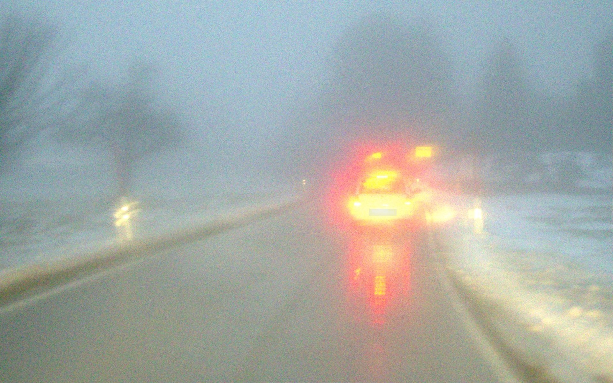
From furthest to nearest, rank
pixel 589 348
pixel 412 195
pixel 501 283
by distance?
pixel 412 195 → pixel 501 283 → pixel 589 348

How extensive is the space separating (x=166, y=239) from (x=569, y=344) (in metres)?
13.7

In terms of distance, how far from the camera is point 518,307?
12.8 meters

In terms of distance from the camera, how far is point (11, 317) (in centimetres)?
1128

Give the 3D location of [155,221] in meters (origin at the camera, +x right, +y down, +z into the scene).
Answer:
(-2.87, 0.65, 21.14)

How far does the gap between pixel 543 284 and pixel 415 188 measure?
12765 mm

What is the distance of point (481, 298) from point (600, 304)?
2.20 meters

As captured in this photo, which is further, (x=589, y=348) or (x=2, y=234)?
(x=2, y=234)

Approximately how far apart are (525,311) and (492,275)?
3.48 metres

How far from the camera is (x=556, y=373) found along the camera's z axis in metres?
8.79

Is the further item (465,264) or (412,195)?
(412,195)

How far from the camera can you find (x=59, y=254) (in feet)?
57.0

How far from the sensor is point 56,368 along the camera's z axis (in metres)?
8.27

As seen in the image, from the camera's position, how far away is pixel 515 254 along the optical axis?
17.1m

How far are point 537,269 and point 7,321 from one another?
7.83 meters

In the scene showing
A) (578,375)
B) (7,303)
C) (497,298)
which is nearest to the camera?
(578,375)

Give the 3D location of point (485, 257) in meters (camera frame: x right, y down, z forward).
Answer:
(2.91, 1.11, 17.59)

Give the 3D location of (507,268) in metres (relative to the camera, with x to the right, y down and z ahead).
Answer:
(2.90, 1.15, 15.61)

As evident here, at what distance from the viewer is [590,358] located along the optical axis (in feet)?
30.9

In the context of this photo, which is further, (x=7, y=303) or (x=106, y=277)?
(x=106, y=277)

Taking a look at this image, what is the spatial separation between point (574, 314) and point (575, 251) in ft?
28.8

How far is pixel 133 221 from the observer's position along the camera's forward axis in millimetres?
21058

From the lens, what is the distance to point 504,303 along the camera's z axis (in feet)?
43.2
